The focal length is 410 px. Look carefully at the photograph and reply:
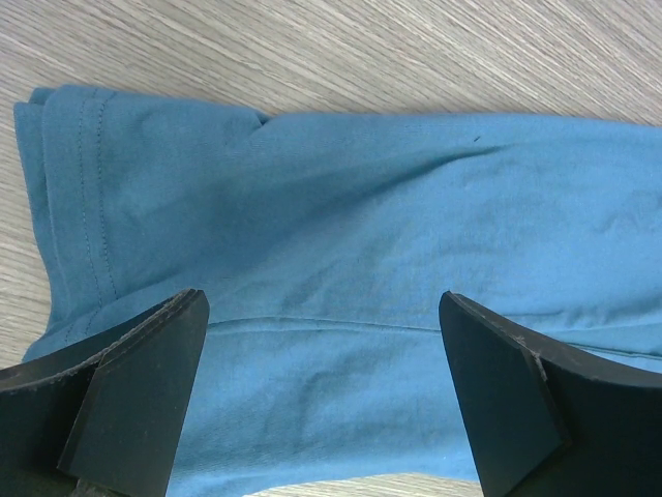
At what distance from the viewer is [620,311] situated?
0.26 m

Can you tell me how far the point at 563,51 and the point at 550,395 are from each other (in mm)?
223

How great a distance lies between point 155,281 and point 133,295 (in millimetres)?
11

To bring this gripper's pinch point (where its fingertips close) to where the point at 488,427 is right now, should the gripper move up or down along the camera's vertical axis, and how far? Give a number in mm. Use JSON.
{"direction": "down", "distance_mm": 28}

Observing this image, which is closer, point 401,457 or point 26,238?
point 26,238

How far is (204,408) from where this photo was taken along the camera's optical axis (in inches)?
7.68

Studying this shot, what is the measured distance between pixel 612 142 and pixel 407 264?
146 millimetres

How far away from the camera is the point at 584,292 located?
257 millimetres

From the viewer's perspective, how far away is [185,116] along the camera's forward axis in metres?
0.17

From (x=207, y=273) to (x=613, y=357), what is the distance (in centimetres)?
27.6

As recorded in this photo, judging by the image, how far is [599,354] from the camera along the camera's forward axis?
0.899 feet

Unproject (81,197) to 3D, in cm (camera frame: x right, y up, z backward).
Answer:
(-10.3, 2.2, -16.5)

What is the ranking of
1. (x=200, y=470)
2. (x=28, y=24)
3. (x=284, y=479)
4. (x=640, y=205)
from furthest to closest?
(x=640, y=205) > (x=284, y=479) > (x=200, y=470) > (x=28, y=24)

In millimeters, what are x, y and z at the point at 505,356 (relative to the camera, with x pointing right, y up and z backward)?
(41, -25, -96)

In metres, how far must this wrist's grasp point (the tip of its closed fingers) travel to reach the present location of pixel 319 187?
0.07

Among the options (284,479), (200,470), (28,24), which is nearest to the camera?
(28,24)

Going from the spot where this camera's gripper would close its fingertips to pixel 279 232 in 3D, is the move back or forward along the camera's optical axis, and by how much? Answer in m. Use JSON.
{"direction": "forward", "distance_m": 0.043}

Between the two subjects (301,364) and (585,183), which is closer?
(301,364)

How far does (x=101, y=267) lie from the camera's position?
0.568 feet

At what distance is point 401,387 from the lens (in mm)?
225

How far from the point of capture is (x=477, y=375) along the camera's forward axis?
11.4 centimetres

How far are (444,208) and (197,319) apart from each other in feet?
0.46

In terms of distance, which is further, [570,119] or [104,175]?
[570,119]

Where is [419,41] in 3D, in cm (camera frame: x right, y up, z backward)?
(4.4, 10.5, -20.2)

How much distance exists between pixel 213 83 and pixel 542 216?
19.1cm

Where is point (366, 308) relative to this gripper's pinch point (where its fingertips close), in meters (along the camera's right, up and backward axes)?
(0.021, -0.012, -0.063)

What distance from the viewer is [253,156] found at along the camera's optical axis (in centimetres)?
18.4
